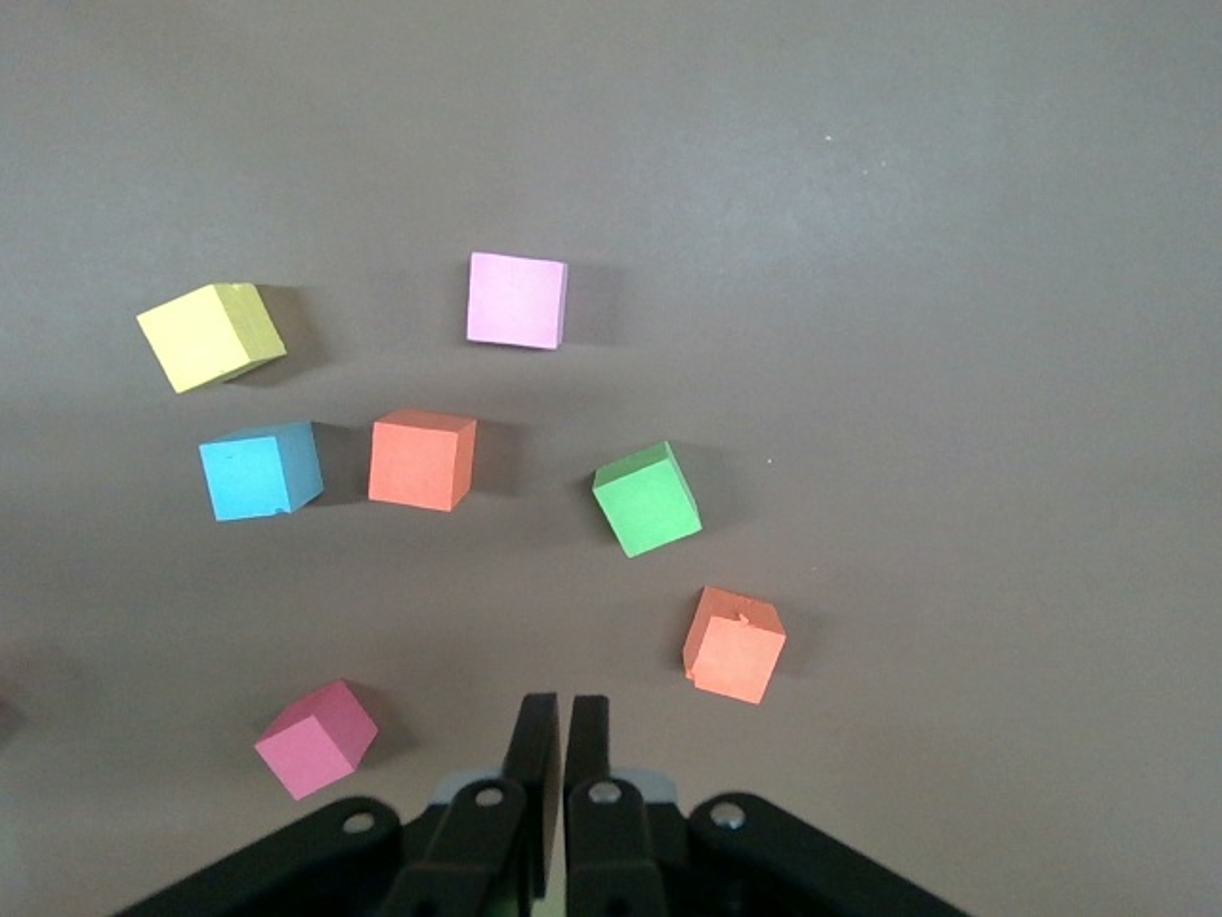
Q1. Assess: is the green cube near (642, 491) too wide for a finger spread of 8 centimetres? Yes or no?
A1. no

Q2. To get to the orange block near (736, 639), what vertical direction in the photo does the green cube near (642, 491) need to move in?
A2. down

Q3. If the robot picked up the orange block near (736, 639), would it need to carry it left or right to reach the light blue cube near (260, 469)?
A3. left

